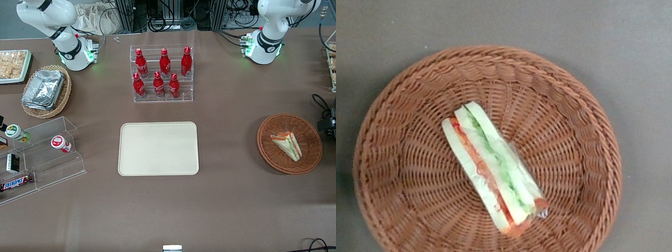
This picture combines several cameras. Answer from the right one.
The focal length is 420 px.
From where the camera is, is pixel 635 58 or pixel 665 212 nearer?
pixel 635 58

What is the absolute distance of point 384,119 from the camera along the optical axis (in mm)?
461

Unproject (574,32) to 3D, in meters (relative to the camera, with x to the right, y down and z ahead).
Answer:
(0.079, -0.102, 0.471)

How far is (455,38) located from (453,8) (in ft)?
0.100

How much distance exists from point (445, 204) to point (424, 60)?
6.95 inches

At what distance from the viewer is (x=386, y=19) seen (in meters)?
0.483

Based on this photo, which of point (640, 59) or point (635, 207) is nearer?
point (640, 59)

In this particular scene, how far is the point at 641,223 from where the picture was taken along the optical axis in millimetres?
512

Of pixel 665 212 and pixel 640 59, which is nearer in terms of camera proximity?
pixel 640 59

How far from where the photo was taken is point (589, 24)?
468 mm

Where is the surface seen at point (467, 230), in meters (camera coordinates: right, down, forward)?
(-0.045, 0.131, 0.514)

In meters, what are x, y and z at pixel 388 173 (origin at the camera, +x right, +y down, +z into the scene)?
(-0.135, 0.056, 0.493)

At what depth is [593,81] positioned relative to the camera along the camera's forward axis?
0.480 meters

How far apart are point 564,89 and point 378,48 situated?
21.7cm

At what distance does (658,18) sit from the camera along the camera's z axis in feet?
1.514

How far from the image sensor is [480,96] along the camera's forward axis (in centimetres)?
48.0

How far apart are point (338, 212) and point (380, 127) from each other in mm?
153

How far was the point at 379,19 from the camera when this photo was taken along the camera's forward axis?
48.4 centimetres

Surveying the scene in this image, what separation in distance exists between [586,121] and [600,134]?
2.3cm

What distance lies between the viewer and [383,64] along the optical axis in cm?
49.4

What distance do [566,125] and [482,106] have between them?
0.323ft
